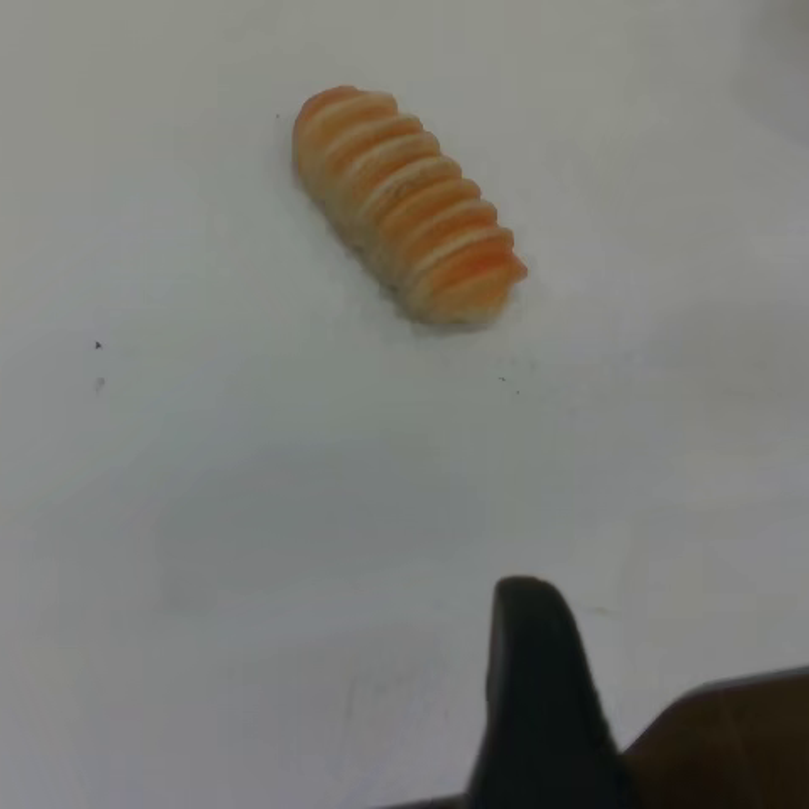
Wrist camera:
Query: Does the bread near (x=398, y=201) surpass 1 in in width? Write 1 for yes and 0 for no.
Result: 1
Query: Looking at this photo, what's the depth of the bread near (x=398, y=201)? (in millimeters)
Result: approx. 464 mm
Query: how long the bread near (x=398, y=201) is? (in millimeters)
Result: approx. 137 mm
